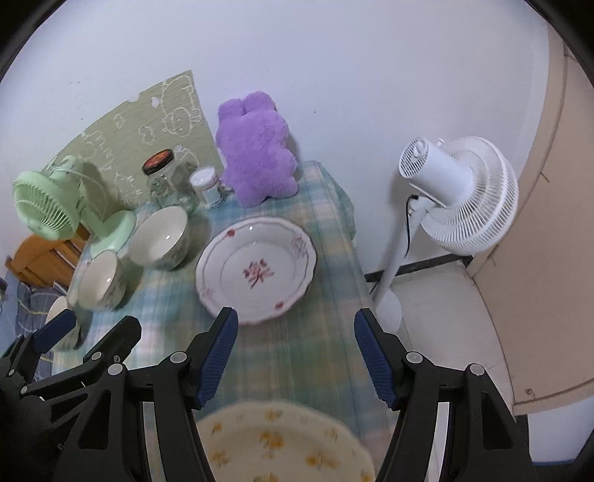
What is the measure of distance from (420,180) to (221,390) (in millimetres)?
483

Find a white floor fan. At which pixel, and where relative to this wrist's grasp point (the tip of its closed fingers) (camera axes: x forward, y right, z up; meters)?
(456, 193), offset (0.248, 0.334, 0.163)

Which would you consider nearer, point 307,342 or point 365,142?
point 307,342

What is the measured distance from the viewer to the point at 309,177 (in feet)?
1.536

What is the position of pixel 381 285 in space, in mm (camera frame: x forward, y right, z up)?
(776, 309, -112)

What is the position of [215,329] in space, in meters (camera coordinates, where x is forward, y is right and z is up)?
(0.092, -0.035, -0.033)

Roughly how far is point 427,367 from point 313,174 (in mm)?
459

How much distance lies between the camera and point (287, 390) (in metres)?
0.237

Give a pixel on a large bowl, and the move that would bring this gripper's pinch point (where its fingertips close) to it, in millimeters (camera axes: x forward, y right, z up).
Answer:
(161, 237), offset (244, -251, 67)

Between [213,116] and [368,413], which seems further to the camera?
[213,116]

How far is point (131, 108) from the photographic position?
1.065ft

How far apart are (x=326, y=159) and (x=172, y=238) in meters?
0.395

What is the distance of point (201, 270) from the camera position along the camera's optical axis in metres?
0.323

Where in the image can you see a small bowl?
[57, 309]

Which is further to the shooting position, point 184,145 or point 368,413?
point 184,145

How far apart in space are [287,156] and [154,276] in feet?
1.096

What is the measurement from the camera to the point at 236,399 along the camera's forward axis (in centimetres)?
23.6

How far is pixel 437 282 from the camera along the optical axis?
40.29 inches

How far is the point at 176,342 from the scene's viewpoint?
290mm

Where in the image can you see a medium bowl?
(100, 279)

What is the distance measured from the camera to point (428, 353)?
2.742 ft
